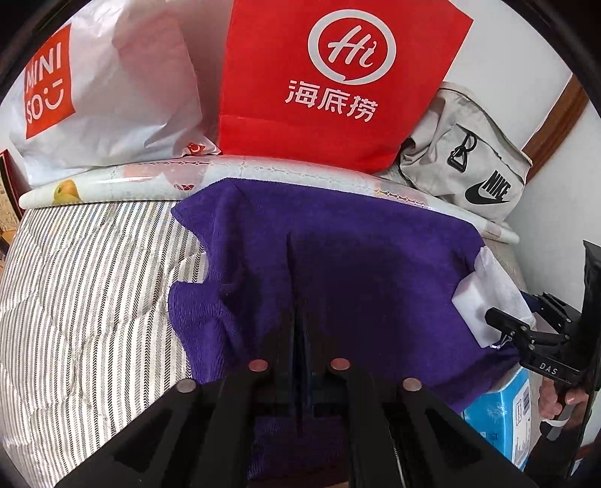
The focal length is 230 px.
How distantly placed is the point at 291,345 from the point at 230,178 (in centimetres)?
13.9

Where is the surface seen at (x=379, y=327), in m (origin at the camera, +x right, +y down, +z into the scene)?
(0.069, 0.057, 0.181)

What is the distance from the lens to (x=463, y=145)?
23.2 centimetres

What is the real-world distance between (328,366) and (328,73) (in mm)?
231

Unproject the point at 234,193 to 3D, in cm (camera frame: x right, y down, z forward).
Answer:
(-4.7, -5.0, 16.5)

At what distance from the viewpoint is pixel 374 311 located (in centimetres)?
18.8

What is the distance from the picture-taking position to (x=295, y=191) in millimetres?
189

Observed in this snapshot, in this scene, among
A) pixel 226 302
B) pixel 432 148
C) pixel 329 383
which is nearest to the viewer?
pixel 329 383

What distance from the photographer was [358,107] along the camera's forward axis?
0.197m

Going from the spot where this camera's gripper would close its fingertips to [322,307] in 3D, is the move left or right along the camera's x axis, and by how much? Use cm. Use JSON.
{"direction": "right", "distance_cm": 2.0}

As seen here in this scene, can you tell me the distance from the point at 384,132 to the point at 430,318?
21.2 centimetres

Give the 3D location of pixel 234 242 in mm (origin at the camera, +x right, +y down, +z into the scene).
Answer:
(-44, -13, 157)

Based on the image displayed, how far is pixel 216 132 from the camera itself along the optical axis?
225 millimetres

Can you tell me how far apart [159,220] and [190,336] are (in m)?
0.120

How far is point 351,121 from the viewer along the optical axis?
0.698ft

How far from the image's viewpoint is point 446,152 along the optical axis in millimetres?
246

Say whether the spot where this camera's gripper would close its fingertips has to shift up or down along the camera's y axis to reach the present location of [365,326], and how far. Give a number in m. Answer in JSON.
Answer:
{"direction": "down", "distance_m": 0.020}

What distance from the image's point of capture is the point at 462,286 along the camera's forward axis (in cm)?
21.1

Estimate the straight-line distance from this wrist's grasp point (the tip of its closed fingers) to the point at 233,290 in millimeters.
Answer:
41

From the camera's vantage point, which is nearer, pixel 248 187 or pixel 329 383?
pixel 329 383

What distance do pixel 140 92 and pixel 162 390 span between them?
0.225 m

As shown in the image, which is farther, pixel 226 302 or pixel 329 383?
pixel 226 302

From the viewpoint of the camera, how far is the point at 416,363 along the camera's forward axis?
0.171m

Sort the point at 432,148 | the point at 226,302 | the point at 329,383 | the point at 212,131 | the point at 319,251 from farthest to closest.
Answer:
the point at 432,148
the point at 212,131
the point at 319,251
the point at 226,302
the point at 329,383

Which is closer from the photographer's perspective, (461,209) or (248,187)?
(248,187)

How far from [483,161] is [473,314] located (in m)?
0.224

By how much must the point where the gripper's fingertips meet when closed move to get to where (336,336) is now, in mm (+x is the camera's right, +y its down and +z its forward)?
(30, 23, 37)
